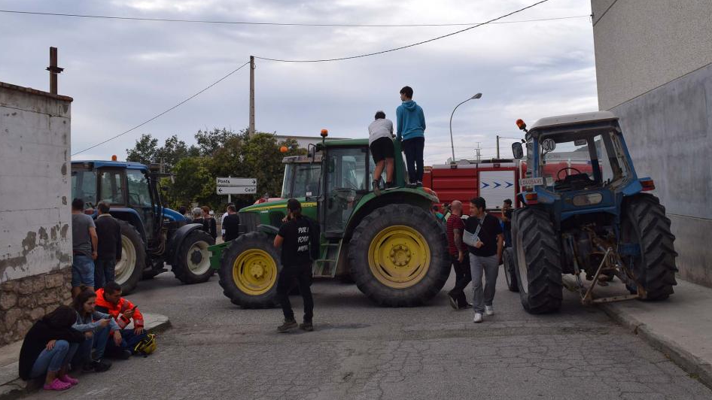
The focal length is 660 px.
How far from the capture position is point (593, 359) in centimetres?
644

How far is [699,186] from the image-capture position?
9.97 meters

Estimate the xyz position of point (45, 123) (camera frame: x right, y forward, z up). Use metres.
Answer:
(-4.01, 8.60, 0.99)

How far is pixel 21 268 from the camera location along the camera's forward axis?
804 cm

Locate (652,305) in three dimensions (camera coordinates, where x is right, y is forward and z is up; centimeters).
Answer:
(376, 844, -134)

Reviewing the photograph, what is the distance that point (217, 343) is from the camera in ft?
27.0

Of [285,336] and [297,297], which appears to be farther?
[297,297]

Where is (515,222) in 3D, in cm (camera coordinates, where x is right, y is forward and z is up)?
(231, 958, -32)

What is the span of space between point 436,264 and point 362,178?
196 cm

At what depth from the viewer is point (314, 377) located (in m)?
6.28

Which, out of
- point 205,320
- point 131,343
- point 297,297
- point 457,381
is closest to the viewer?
point 457,381

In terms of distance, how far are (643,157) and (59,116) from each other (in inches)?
390

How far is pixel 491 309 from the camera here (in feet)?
29.7

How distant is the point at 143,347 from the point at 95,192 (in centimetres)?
635

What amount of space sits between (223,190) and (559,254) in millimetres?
15843

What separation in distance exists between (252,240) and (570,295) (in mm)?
5124

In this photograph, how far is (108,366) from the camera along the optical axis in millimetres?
7095

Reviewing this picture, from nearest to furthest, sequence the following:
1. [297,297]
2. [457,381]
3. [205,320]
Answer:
[457,381] < [205,320] < [297,297]

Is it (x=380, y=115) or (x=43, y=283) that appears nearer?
(x=43, y=283)

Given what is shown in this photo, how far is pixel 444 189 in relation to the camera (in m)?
23.8

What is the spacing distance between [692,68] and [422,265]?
502 cm

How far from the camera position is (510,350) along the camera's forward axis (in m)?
6.95

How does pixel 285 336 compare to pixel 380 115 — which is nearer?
pixel 285 336
